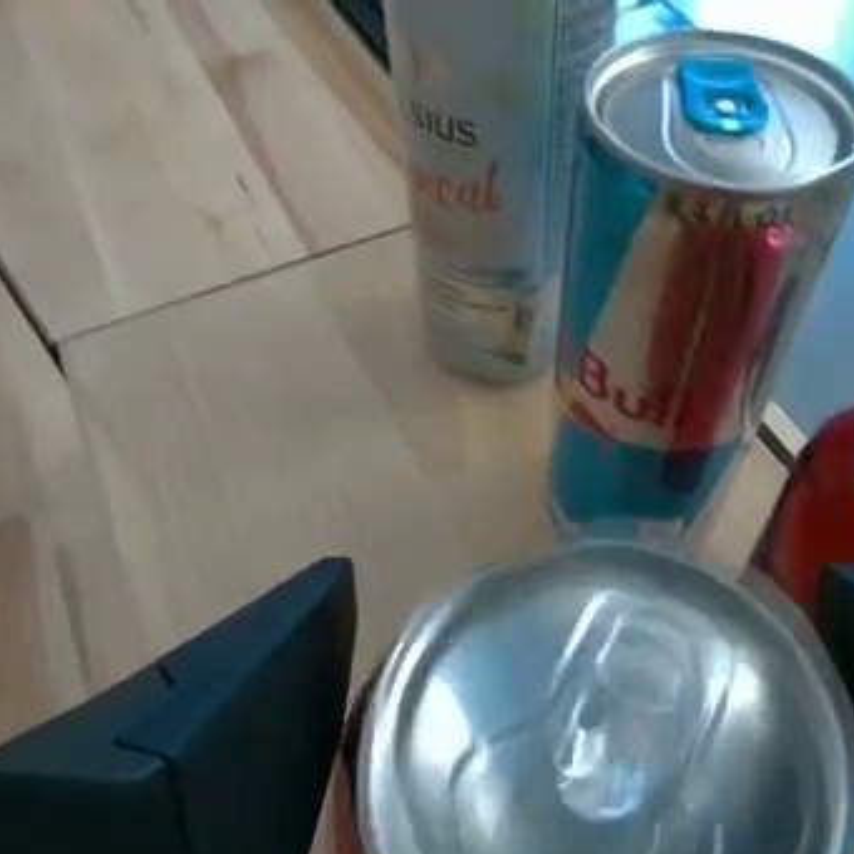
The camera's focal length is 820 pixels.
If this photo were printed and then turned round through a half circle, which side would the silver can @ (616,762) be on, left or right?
left
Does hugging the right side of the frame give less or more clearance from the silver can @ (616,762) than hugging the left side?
less
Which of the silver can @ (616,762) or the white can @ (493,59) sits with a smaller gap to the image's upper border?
the white can
